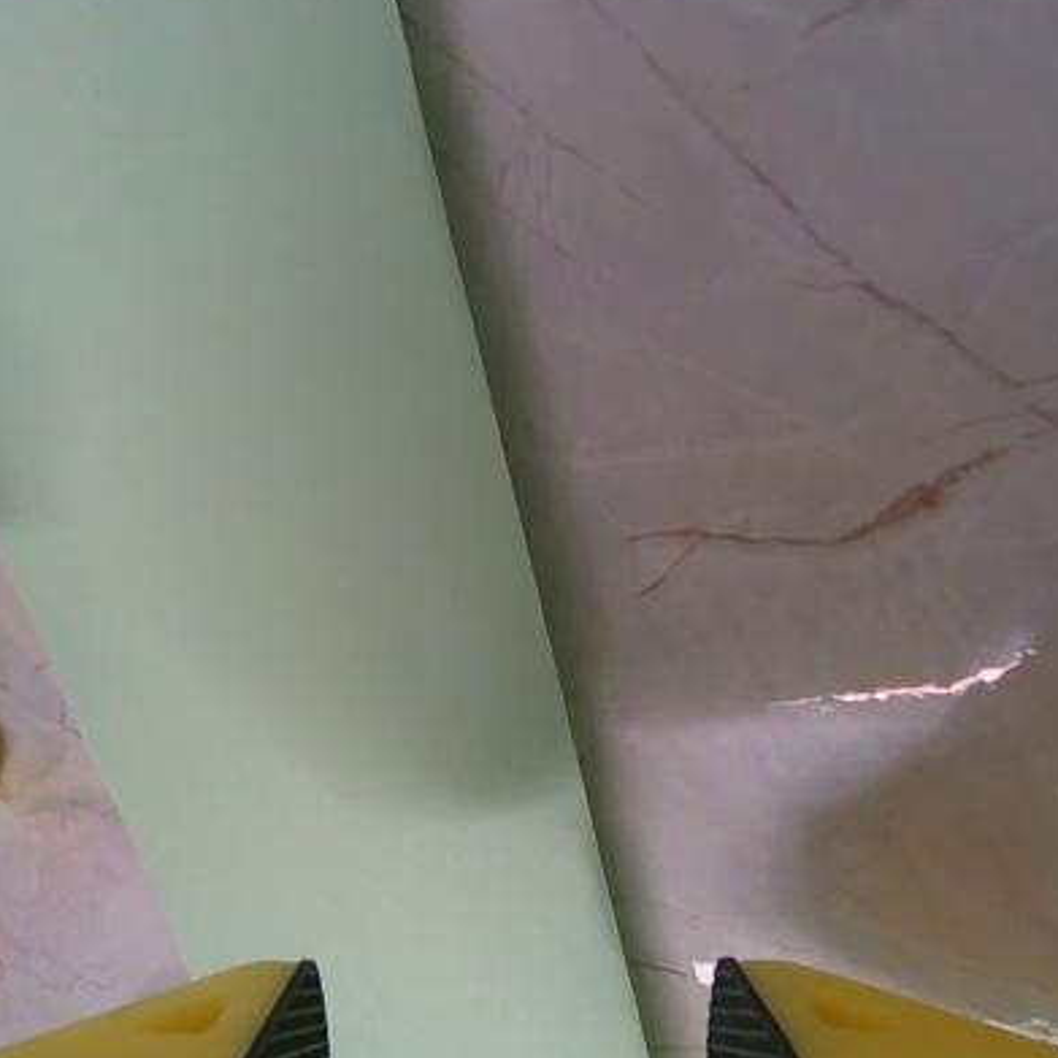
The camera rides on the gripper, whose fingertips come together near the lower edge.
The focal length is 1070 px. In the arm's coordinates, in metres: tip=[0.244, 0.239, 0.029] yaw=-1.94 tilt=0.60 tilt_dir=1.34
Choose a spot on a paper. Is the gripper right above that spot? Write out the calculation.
Paper: pixel (136, 188)
Going straight down, the gripper lands at: (628, 871)
Gap right in the image ≈ -0.056 m
Gap up in the image ≈ 0.061 m
Image right, in the arm's axes = (cos(yaw), sin(yaw)) = (cos(-1.94), sin(-1.94)) = (-0.361, -0.933)
Image up, in the arm's axes = (-sin(yaw), cos(yaw)) = (0.933, -0.361)
Move = gap right × image right + gap up × image up = -0.056 × (-0.361, -0.933) + 0.061 × (0.933, -0.361) = (0.077, 0.030) m
Goal = tip + move = (0.244, 0.239) + (0.077, 0.030) = (0.321, 0.269) m
Distance to move = √(0.077² + 0.030²) = 0.083 m
Lined up (within 0.02 m)? 0.083 ≥ 0.02, so no
